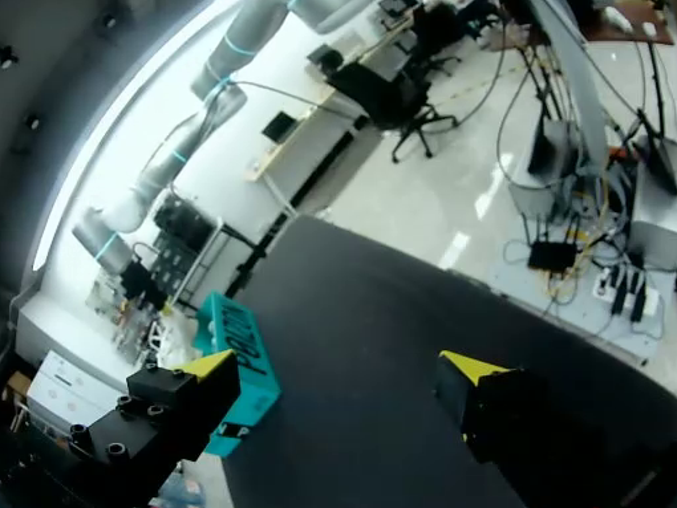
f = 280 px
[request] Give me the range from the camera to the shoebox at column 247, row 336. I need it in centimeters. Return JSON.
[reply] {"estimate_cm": 70.3}
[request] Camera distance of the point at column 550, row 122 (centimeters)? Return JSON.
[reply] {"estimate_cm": 87.8}
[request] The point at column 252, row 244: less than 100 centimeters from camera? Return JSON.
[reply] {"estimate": false}
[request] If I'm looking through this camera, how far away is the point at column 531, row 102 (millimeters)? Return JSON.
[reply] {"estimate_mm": 1475}
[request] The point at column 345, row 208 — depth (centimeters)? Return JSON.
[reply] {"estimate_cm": 254.4}
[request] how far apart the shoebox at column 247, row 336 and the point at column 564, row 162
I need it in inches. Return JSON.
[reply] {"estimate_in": 48.3}
